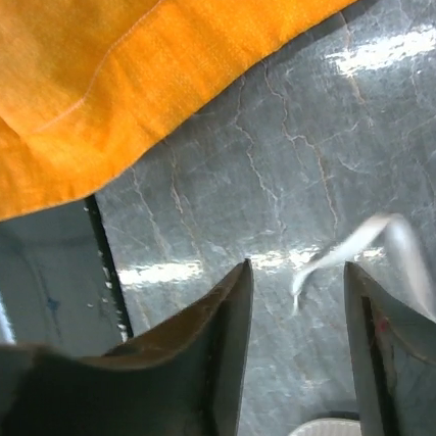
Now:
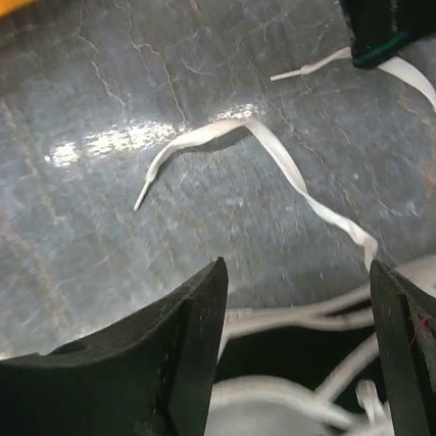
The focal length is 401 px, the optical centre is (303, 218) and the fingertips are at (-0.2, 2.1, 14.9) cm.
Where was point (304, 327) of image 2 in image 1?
out of view
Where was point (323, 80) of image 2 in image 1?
out of view
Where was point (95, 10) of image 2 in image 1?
[251, 98]
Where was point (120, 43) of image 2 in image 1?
[275, 134]
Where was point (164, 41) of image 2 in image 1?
[320, 133]
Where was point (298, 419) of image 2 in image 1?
out of view
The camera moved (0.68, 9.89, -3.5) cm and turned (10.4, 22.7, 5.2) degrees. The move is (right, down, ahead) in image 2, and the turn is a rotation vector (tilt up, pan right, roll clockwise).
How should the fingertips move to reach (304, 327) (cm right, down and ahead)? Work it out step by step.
Same point in image 1: out of view, so can't triangulate
Estimated depth ~ 18.9 cm
Right of the camera = (x - centre x) * depth / focal length = (304 - 303) * 18.9 / 401 = 0.0 cm
Down from the camera = (y - centre y) * depth / focal length = (327 - 218) * 18.9 / 401 = 5.1 cm
From the fingertips = (right, down, depth) - fingertips = (0.0, 5.1, 18.9) - (-0.2, 2.1, 14.9) = (0.2, 3.0, 4.0) cm
Between the fingers? no
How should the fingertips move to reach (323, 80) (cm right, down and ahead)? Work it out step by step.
Same point in image 1: out of view, so can't triangulate
Estimated depth ~ 23.6 cm
Right of the camera = (x - centre x) * depth / focal length = (323 - 303) * 23.6 / 401 = 1.2 cm
Down from the camera = (y - centre y) * depth / focal length = (80 - 218) * 23.6 / 401 = -8.1 cm
From the fingertips = (right, down, depth) - fingertips = (1.2, -8.1, 23.6) - (-0.2, 2.1, 14.9) = (1.4, -10.2, 8.7) cm
Between the fingers? no
